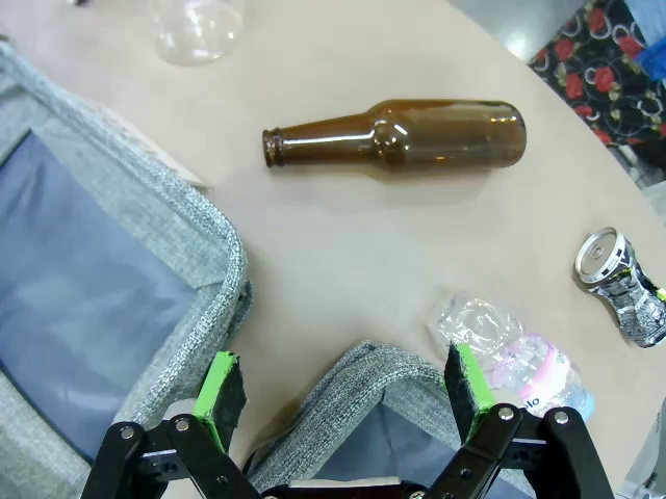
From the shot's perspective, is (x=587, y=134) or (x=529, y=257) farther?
(x=587, y=134)

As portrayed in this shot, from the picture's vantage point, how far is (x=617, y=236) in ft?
0.847

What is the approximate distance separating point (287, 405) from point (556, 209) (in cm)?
28.5

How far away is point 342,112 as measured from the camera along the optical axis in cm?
28.4

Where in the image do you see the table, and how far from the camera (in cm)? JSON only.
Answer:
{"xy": [343, 239], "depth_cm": 27.1}

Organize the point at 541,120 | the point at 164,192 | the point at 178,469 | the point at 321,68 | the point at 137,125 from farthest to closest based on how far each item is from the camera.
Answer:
the point at 541,120, the point at 321,68, the point at 137,125, the point at 164,192, the point at 178,469

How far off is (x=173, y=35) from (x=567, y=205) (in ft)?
1.284

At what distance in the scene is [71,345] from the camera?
22.5 centimetres

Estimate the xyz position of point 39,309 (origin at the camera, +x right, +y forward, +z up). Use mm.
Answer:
(-223, 222, -39)

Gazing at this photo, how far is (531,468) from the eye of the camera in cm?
8.9

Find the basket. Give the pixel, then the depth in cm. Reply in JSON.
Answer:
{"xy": [359, 366], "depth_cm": 19.0}

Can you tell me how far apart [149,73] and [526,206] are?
0.342m

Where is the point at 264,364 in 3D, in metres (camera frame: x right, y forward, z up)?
(-0.048, 0.252, -0.074)

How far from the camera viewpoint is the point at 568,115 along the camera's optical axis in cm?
32.5

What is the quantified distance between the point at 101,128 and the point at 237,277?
0.113 m

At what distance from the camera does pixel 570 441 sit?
7.6cm

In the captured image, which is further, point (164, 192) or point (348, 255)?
point (348, 255)

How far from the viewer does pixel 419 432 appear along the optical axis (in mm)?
250

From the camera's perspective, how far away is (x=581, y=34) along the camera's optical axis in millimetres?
521

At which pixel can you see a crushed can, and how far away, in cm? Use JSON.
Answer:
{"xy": [623, 286], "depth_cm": 26.3}
